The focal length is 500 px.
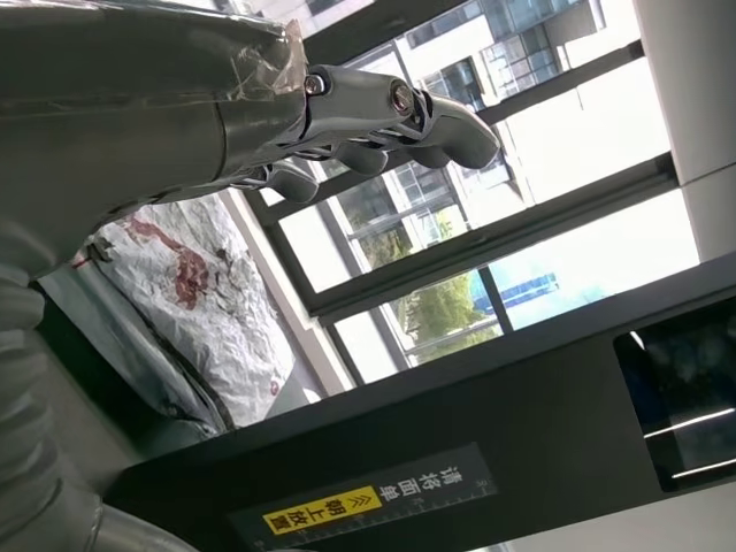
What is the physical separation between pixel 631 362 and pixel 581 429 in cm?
6.1

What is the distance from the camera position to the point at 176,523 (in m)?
0.414

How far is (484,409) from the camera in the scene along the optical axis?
351 mm

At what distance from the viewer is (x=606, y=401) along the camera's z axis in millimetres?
344

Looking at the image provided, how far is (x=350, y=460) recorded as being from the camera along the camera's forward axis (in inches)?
14.72

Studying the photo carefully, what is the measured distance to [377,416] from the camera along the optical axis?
359 millimetres

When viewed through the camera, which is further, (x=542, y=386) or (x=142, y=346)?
(x=142, y=346)

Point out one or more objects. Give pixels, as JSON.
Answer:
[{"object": "printed parcel", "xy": [191, 289]}]

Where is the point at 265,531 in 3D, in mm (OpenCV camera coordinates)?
(-85, 212, 407)

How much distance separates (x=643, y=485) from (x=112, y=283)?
0.492 meters

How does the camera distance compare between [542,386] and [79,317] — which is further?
[79,317]

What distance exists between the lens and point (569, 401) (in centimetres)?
34.5

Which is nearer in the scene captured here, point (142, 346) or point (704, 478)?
point (704, 478)

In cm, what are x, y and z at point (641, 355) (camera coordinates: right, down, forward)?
(18.5, 5.4, 33.1)

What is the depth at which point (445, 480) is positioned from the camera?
37.3cm

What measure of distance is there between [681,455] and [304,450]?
0.278 meters

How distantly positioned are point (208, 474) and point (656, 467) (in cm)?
34.1

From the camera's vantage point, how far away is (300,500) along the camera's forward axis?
0.392m
